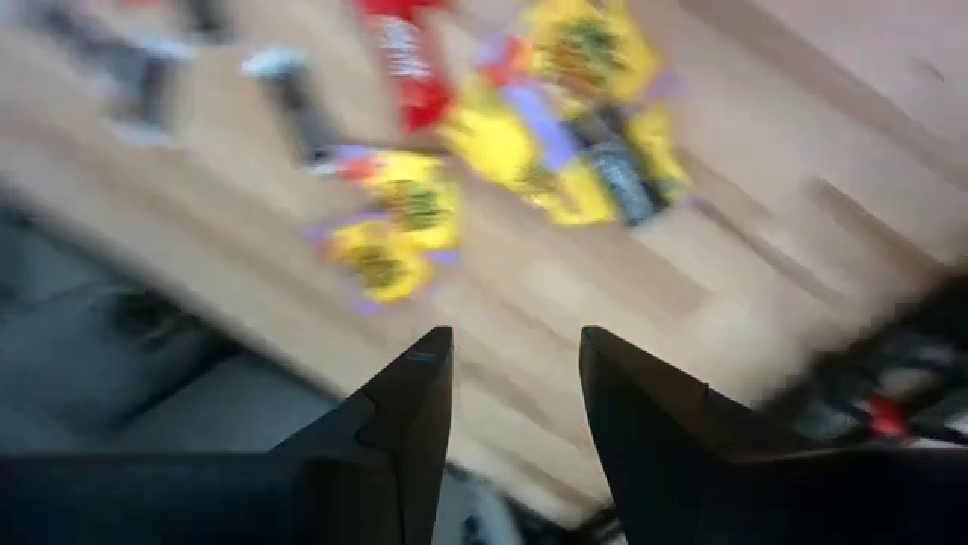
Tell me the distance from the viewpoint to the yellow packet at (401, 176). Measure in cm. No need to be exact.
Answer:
about 31cm
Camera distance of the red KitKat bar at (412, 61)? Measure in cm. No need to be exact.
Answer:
about 27cm
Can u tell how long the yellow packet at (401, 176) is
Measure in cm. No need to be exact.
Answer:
about 8cm
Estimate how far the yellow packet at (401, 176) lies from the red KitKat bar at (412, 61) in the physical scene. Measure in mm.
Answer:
about 68mm
